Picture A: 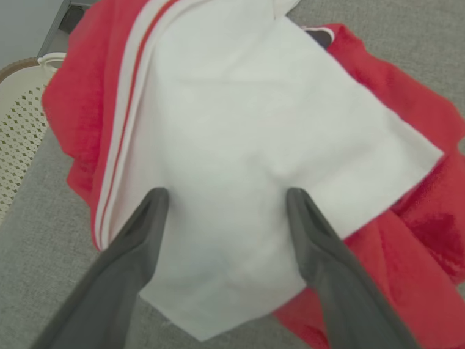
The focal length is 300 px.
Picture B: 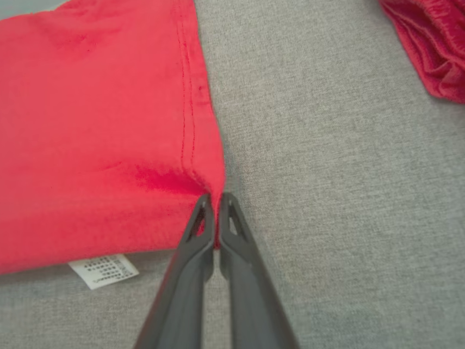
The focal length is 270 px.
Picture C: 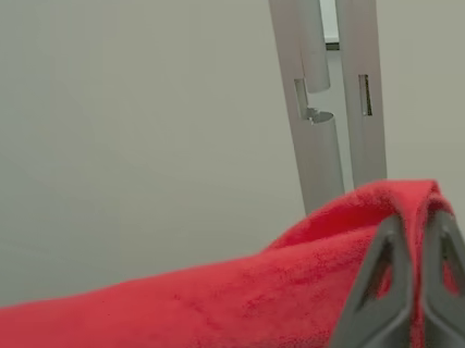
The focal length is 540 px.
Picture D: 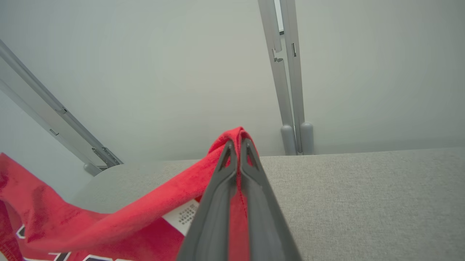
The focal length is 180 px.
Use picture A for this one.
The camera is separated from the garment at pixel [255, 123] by 103 millimeters.
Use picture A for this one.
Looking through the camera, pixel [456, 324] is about 87 millimeters away.
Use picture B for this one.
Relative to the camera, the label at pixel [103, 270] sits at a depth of 147 millimeters.
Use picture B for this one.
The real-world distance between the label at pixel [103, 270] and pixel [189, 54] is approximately 162 millimeters.
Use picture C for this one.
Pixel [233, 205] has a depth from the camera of 509 millimeters.
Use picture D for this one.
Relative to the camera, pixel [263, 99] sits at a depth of 577 millimeters.
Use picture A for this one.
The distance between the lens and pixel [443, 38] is 169 millimeters.
